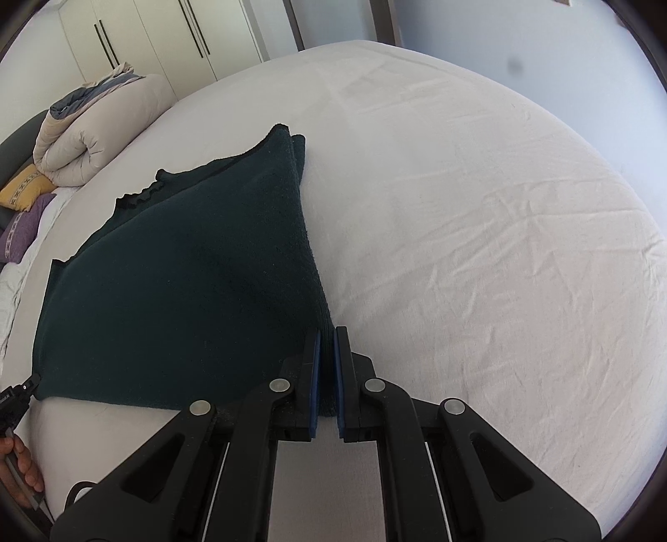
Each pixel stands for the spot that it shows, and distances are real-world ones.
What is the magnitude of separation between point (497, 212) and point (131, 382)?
1.036 feet

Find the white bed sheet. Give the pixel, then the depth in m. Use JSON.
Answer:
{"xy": [480, 229], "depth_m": 0.161}

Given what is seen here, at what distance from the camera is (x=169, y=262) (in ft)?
0.642

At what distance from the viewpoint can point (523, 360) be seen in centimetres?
10.9

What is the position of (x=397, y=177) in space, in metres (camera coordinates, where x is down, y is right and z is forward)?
(-0.086, 0.062, 0.214)

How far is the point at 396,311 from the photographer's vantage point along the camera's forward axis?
0.148m

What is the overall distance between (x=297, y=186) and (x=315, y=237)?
0.048m

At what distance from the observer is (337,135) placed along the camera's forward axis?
28.3 centimetres

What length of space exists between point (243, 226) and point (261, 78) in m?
0.762

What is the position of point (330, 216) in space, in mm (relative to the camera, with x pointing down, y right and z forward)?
(-46, 2, 204)

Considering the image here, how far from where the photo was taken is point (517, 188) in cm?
17.1

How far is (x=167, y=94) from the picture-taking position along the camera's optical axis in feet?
2.983

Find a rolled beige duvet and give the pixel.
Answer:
(96, 129)

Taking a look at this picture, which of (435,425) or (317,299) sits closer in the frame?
(435,425)

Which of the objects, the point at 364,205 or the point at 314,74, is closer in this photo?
the point at 364,205

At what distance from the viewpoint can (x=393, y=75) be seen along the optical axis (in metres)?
0.387

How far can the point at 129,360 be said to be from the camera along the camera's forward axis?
157 mm

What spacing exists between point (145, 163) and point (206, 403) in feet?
2.002

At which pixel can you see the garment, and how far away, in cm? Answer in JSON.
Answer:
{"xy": [183, 283], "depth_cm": 18.1}

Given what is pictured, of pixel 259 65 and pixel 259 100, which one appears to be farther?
pixel 259 65
